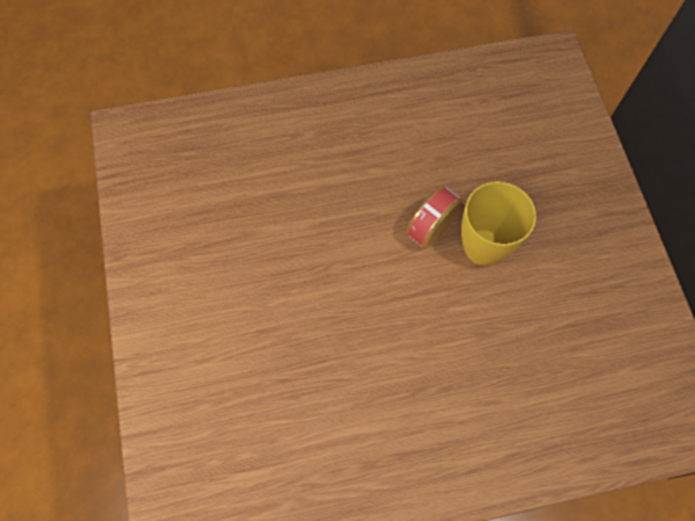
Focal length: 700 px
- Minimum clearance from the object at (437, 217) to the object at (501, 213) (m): 0.013 m
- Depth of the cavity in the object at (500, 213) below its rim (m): 0.110 m
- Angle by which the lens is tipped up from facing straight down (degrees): 22 deg
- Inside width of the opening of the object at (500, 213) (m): 0.086 m
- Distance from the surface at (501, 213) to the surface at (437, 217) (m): 0.103 m
